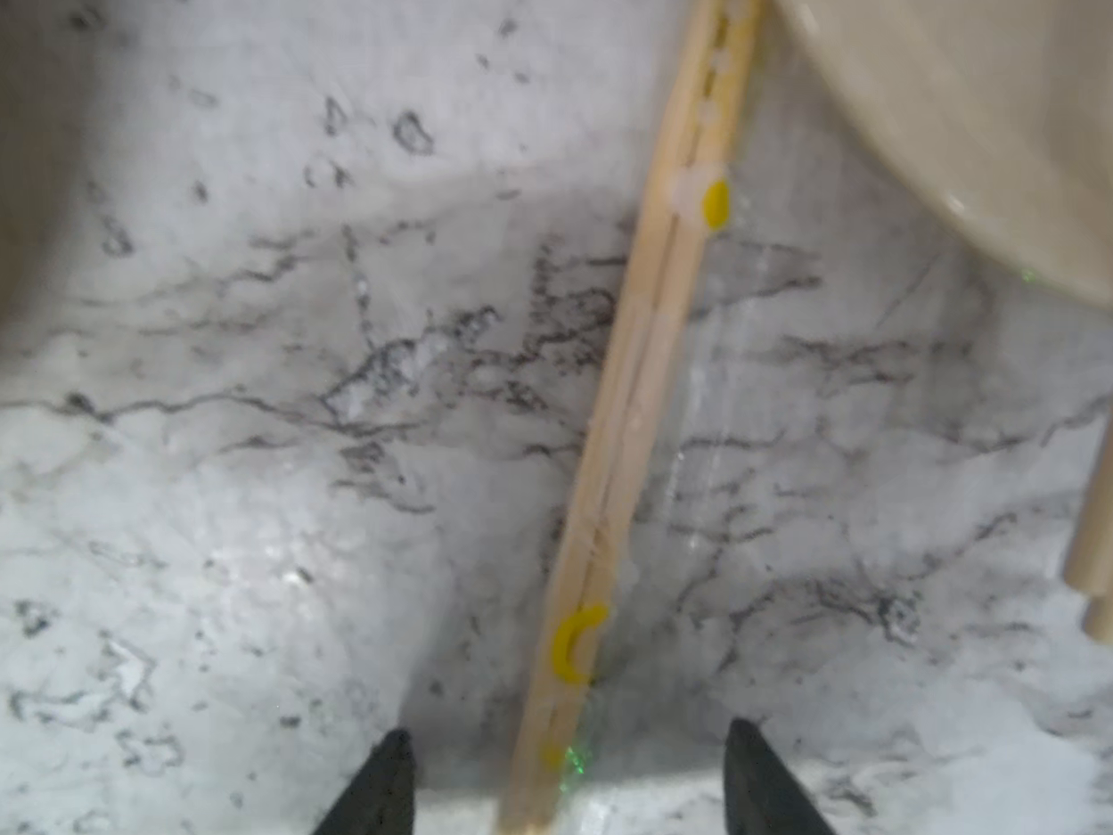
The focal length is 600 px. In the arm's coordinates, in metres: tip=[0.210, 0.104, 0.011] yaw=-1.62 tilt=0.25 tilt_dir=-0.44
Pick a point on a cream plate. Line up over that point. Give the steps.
Cream plate: pixel (1012, 35)
Spot straight below the gripper: (573, 740)
Gap right in the picture ≈ 0.054 m
Gap up in the picture ≈ 0.098 m
Picture right, in the arm's axes = (cos(yaw), sin(yaw)) = (cos(-1.62), sin(-1.62)) = (-0.049, -0.999)
Picture up, in the arm's axes = (-sin(yaw), cos(yaw)) = (0.999, -0.049)
Move = gap right × picture right + gap up × picture up = 0.054 × (-0.049, -0.999) + 0.098 × (0.999, -0.049) = (0.095, -0.059) m
Target = tip + move = (0.210, 0.104) + (0.095, -0.059) = (0.305, 0.045) m
Distance to move = √(0.095² + (-0.059)²) = 0.112 m
Already lined up (within 0.02 m)? 0.112 ≥ 0.02, so no
